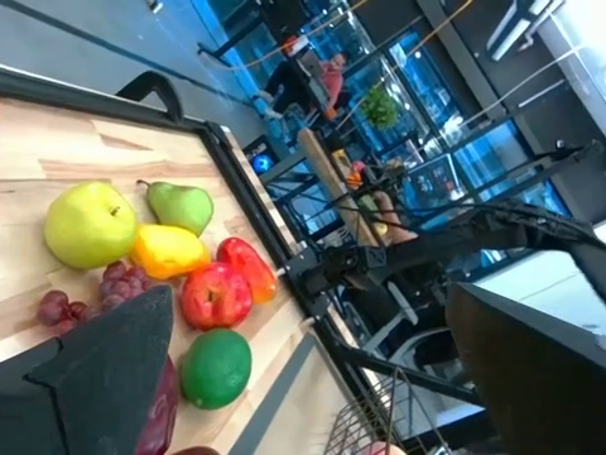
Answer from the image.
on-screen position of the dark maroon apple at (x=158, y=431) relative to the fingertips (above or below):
below
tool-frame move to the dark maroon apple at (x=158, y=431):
left: 0.093 m; down: 0.180 m; forward: 0.130 m
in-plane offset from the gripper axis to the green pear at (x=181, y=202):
left: 0.126 m; down: 0.085 m
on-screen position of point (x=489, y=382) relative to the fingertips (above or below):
below
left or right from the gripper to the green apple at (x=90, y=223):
left
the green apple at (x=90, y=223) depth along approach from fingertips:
0.231 m
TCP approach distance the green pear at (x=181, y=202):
0.395 m
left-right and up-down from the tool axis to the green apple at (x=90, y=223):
left: 0.166 m; down: 0.056 m
